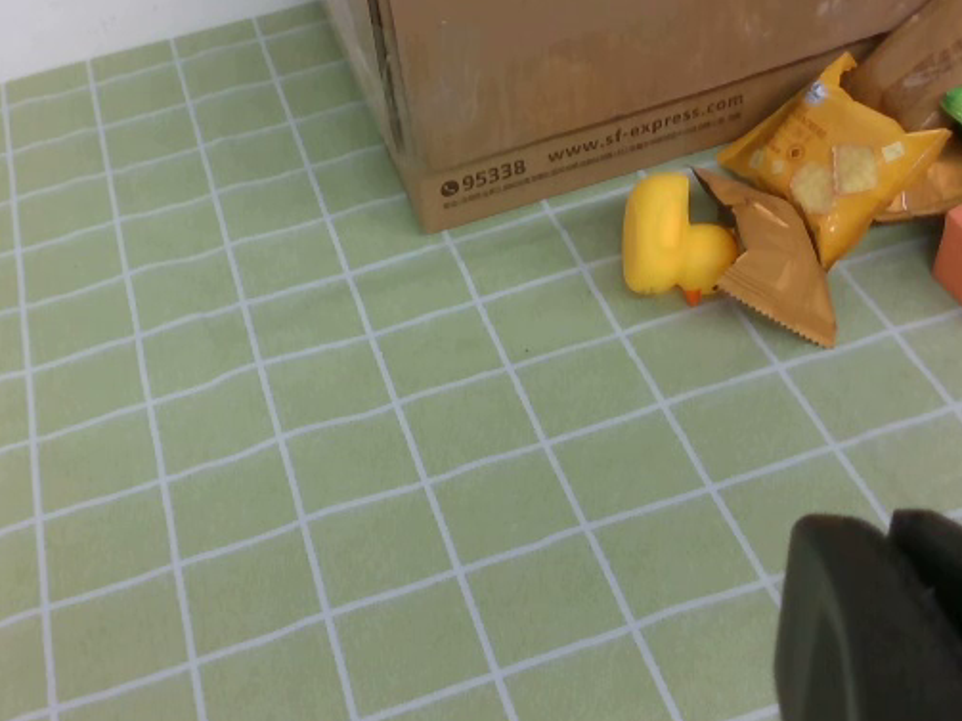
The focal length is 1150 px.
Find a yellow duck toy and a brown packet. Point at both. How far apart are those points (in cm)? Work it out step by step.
Yellow duck toy: at (670, 251), depth ≈ 47.3 cm
Brown packet: at (777, 276), depth ≈ 45.6 cm
Gap in the image plane ≈ 4.0 cm
Depth gap = 47.3 - 45.6 = 1.7 cm
Straight-line distance = sqrt(gap in the image plane^2 + depth gap^2) = sqrt(4.0^2 + 1.7^2) = 4.3 cm
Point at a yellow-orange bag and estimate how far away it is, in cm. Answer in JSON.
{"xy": [832, 155], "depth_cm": 47.8}
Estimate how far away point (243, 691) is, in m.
0.39
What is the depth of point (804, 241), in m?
0.47
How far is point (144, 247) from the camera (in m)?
0.55
